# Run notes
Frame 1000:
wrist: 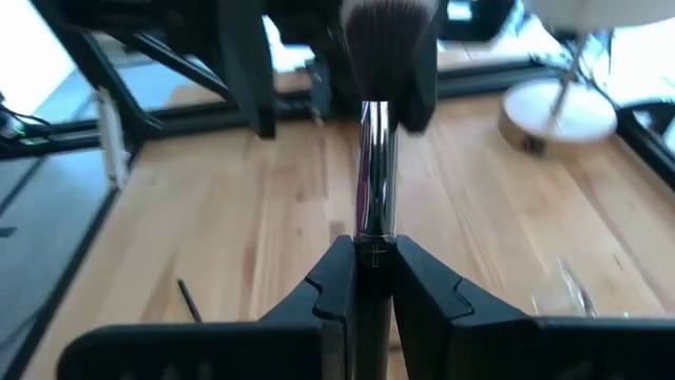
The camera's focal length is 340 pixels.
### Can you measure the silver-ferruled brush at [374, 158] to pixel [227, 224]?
387 mm.

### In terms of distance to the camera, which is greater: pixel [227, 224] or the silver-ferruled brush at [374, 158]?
Pixel [227, 224].

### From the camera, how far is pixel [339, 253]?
89 mm.

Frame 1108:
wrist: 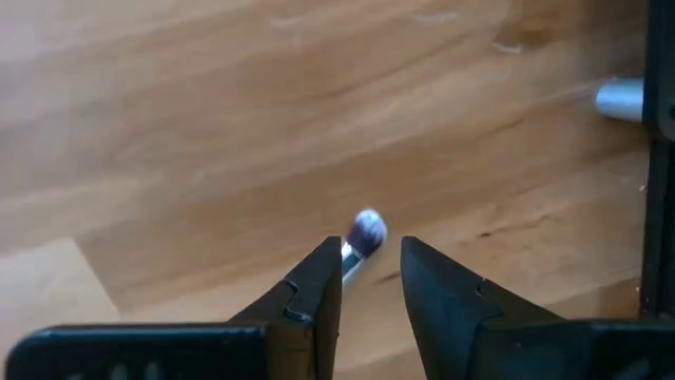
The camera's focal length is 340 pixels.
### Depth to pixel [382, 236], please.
130 mm.

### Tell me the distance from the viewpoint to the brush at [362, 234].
128 mm.

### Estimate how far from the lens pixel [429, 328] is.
81 mm.

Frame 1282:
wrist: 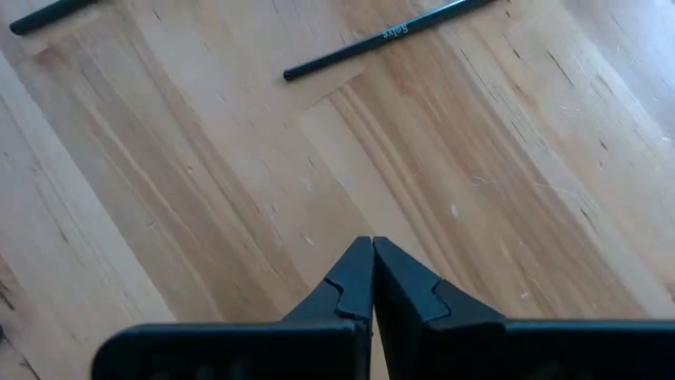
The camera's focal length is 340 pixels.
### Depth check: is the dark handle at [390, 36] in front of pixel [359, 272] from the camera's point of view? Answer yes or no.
No.

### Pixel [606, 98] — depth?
155 mm.

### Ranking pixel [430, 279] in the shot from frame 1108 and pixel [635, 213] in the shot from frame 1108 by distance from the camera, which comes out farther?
Pixel [635, 213] in the shot from frame 1108.

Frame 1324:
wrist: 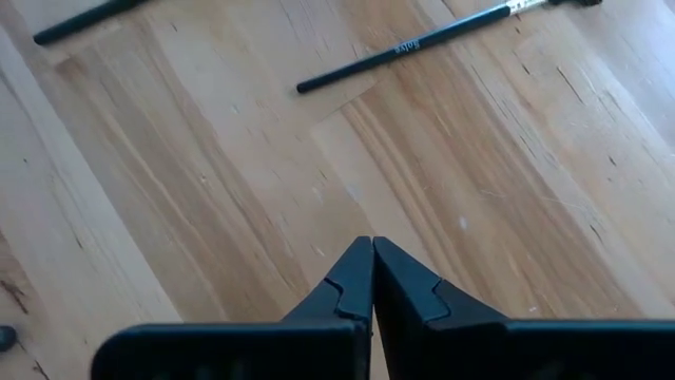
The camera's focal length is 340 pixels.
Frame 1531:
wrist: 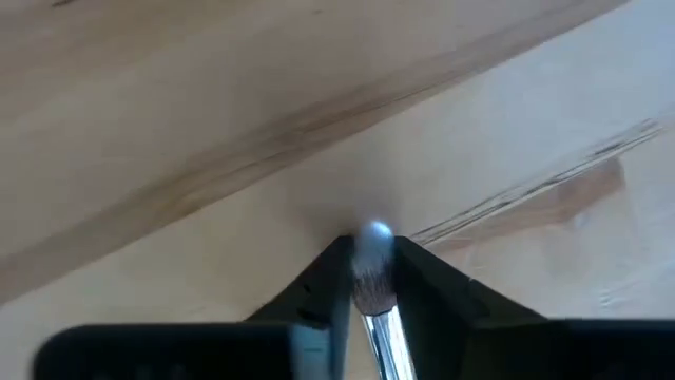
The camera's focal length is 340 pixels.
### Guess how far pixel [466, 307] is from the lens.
63 mm.

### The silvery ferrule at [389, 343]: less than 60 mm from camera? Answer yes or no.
No.

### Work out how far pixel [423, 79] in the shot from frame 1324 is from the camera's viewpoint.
157 mm.

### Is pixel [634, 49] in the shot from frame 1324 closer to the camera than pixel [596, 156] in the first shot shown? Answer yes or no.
Yes.

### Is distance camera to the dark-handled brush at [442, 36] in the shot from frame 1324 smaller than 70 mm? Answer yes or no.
No.

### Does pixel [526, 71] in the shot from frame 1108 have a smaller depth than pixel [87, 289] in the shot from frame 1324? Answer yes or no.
Yes.

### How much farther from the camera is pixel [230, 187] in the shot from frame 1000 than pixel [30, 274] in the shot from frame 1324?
346 mm.

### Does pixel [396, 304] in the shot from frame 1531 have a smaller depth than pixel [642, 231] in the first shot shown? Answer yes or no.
Yes.

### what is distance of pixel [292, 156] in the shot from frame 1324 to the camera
151 mm.

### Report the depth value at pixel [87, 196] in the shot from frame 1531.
89 mm.

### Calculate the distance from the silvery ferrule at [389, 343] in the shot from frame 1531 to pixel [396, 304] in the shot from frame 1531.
14 mm.

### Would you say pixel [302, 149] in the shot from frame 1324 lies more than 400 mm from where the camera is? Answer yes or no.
No.

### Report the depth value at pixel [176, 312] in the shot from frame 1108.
132 mm.

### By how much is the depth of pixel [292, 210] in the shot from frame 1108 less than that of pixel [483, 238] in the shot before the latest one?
26 mm.

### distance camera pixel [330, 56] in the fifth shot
87 mm.

